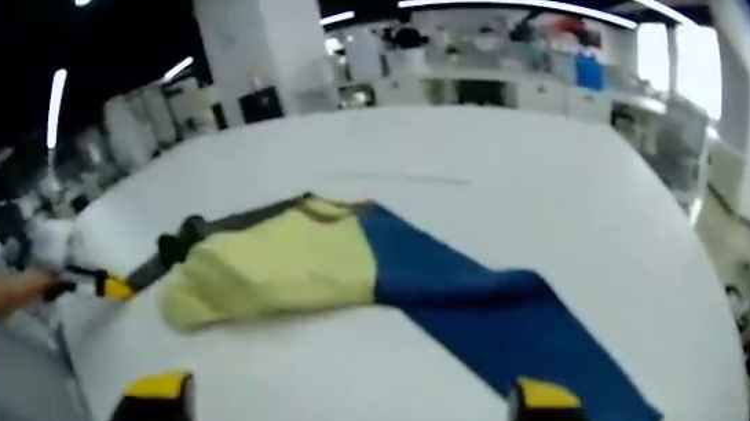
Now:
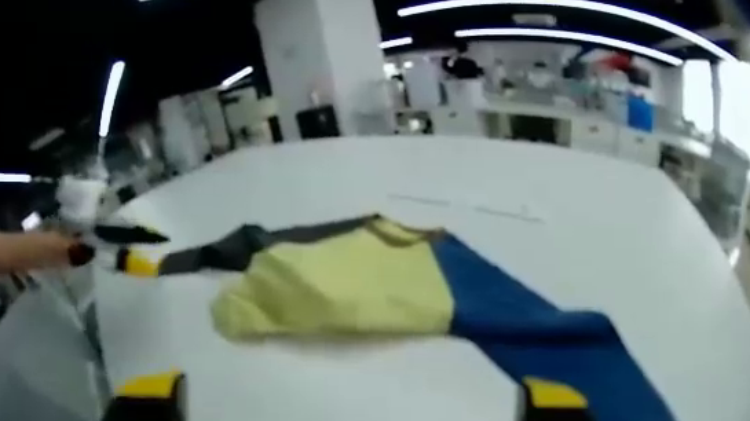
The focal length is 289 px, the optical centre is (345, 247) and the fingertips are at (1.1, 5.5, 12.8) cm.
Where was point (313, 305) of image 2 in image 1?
[246, 290]
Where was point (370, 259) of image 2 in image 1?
[301, 238]
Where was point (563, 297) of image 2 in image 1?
[493, 258]
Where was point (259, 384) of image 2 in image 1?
[208, 370]
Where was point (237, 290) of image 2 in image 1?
[177, 285]
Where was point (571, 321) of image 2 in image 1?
[502, 281]
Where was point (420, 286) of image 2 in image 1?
[346, 260]
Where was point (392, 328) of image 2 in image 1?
[322, 302]
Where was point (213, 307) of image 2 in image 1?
[162, 303]
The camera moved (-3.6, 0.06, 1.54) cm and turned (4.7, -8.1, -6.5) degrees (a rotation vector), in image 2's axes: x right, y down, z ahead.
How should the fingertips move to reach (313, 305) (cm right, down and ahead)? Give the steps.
Match in image 1: (246, 290)
Lens distortion: too large to triangulate
Depth by eye ≈ 26.5 cm
Right of the camera = (x − centre x) × depth ÷ focal length = (313 − 345) × 26.5 ÷ 289 = -2.9 cm
Down from the camera = (y − centre y) × depth ÷ focal length = (305 − 247) × 26.5 ÷ 289 = 5.3 cm
Offset = (right, down, depth) − fingertips = (-2.9, 5.3, 26.5) − (1.1, 5.5, 12.8) = (-4.0, -0.2, 13.7) cm
Between the fingers? no
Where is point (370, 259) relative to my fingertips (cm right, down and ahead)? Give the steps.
Match in image 1: (301, 238)
Lens distortion: small
Corrected for the turn = (301, 238) rotated by (-4.7, 8.1, 6.5) degrees = (342, 259)
Shift in x = 342 − 370 = -28 px
Pixels from centre = 342 − 345 = -3 px
Depth = (focal length × move right − pixels from centre × move ahead) ÷ shift = (289 × (-3.6) − (-3) × 1.54) ÷ (-28) = (-1040.4 − (-4.62)) ÷ (-28) = -1035.78 ÷ (-28) = 37.0 cm
Right of the camera = (x − centre x) × depth ÷ focal length = (370 − 345) × 37.0 ÷ 289 = 3.2 cm
Down from the camera = (y − centre y) × depth ÷ focal length = (259 − 247) × 37.0 ÷ 289 = 1.5 cm
Offset = (right, down, depth) − fingertips = (3.2, 1.5, 37.0) − (1.1, 5.5, 12.8) = (2.1, -4.0, 24.2) cm
Between the fingers? no
